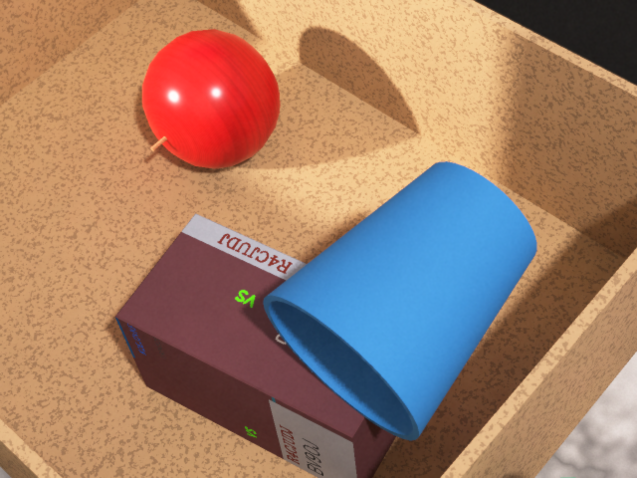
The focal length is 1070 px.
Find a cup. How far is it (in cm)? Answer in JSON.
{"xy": [406, 296], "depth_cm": 39.4}
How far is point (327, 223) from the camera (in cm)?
59.8
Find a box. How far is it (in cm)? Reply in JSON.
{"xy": [239, 355], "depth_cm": 47.3}
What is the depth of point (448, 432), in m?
0.521
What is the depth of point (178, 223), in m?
0.606
